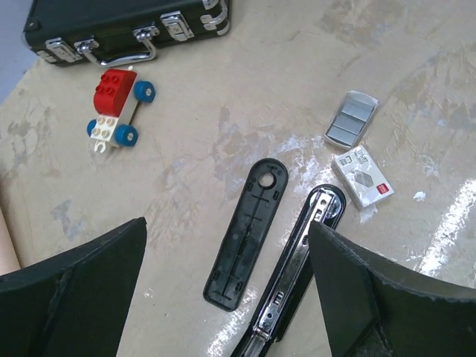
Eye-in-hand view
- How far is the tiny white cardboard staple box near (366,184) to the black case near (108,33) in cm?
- Roughly 36.9 centimetres
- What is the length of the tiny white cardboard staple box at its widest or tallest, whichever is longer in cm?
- Roughly 5.3 centimetres
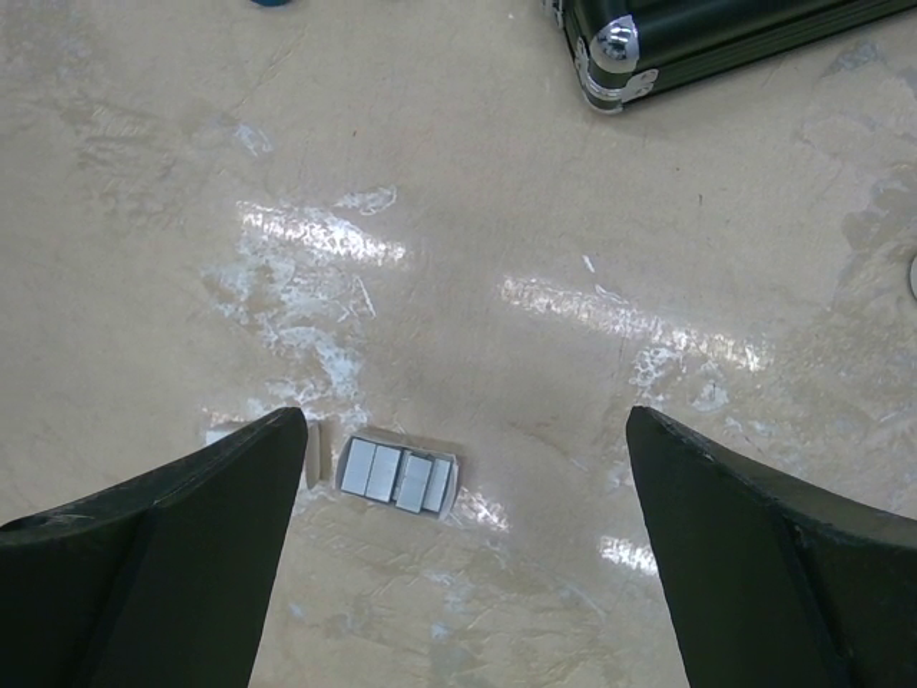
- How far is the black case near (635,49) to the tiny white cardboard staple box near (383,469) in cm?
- Roughly 21.6 centimetres
